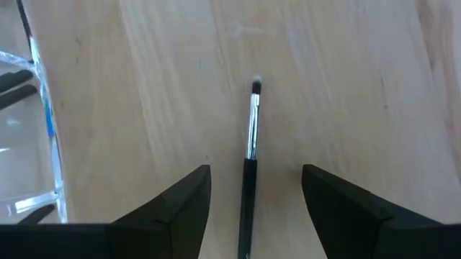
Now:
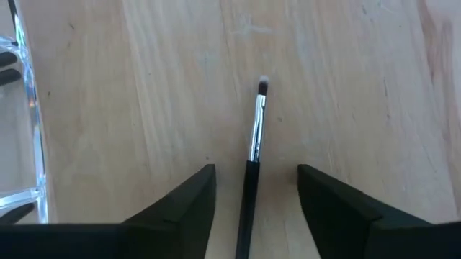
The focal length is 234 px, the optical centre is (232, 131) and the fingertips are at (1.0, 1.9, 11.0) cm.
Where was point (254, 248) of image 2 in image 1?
[258, 245]
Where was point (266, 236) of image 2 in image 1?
[268, 234]
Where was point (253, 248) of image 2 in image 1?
[257, 245]
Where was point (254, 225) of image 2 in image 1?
[254, 224]
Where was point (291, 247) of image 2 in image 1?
[291, 244]
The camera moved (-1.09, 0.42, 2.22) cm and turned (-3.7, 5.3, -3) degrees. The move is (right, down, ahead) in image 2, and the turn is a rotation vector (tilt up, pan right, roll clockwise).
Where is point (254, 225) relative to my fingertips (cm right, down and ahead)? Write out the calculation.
Same point in image 1: (254, 224)
Lens distortion: small
Corrected for the turn = (254, 224) rotated by (3.7, -5.3, 3) degrees = (228, 207)
Shift in x = 228 − 254 = -26 px
Pixels from centre = 228 − 232 = -4 px
Depth = (focal length × move right − pixels from centre × move ahead) / shift = (234 × (-1.09) − (-4) × 2.22) / (-26) = (-255.06 − (-8.88)) / (-26) = -246.18 / (-26) = 9.5 cm
Right of the camera = (x − centre x) × depth / focal length = (254 − 232) × 9.5 / 234 = 0.9 cm
Down from the camera = (y − centre y) × depth / focal length = (225 − 131) × 9.5 / 234 = 3.8 cm
Offset = (right, down, depth) − fingertips = (0.9, 3.8, 9.5) − (1.0, 1.9, 11.0) = (-0.1, 1.9, -1.5) cm
If I closed now, would that point be between the fingertips? maybe
